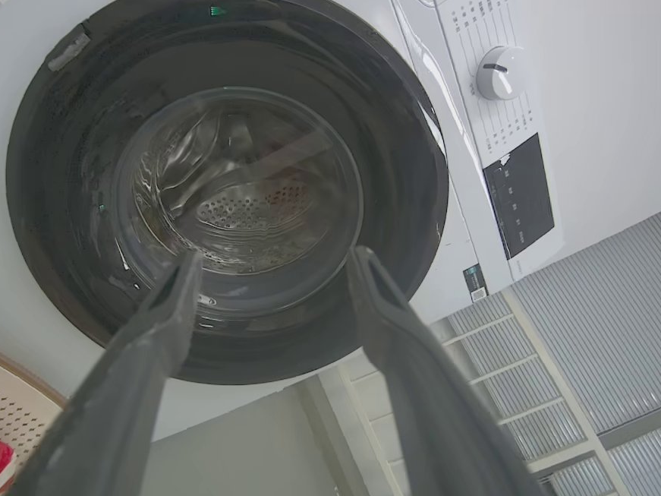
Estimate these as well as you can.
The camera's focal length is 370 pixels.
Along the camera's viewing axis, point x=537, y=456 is 1.86 m out.
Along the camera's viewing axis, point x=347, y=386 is 2.07 m out.
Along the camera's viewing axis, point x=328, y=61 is 0.36 m out.
